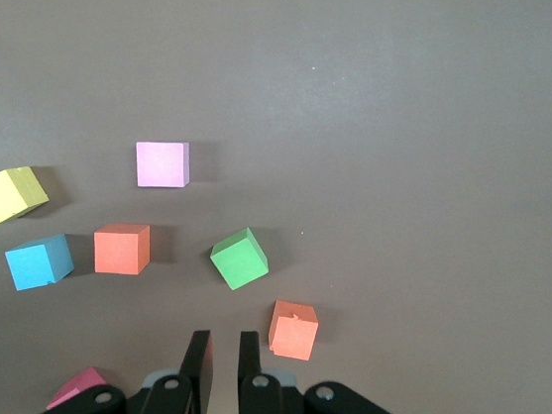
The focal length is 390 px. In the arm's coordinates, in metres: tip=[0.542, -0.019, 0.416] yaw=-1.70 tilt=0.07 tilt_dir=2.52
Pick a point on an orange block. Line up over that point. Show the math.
Orange block: at (122, 244)
Going straight down, the gripper lands at: (250, 199)
Gap right in the picture: about -0.178 m
Gap up in the picture: about -0.051 m
Picture right, in the arm's axes = (cos(yaw), sin(yaw)) = (cos(-1.70), sin(-1.70)) = (-0.129, -0.992)
Picture up, in the arm's axes = (-sin(yaw), cos(yaw)) = (0.992, -0.129)
Move = gap right * picture right + gap up * picture up = -0.178 * (-0.129, -0.992) + (-0.051) * (0.992, -0.129) = (-0.028, 0.183) m
Target = tip + move = (0.542, -0.019) + (-0.028, 0.183) = (0.514, 0.164) m
Distance to move = sqrt((-0.028)^2 + 0.183^2) = 0.185 m
Lined up already (within 0.02 m)? 0.185 >= 0.02, so no
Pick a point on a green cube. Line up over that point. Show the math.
Green cube: at (239, 258)
Going straight down, the gripper lands at: (250, 199)
Gap right in the picture: about -0.016 m
Gap up in the picture: about -0.073 m
Picture right, in the arm's axes = (cos(yaw), sin(yaw)) = (cos(-1.70), sin(-1.70)) = (-0.129, -0.992)
Picture up, in the arm's axes = (-sin(yaw), cos(yaw)) = (0.992, -0.129)
Move = gap right * picture right + gap up * picture up = -0.016 * (-0.129, -0.992) + (-0.073) * (0.992, -0.129) = (-0.070, 0.025) m
Target = tip + move = (0.542, -0.019) + (-0.070, 0.025) = (0.472, 0.006) m
Distance to move = sqrt((-0.070)^2 + 0.025^2) = 0.074 m
Lined up already (within 0.02 m)? 0.074 >= 0.02, so no
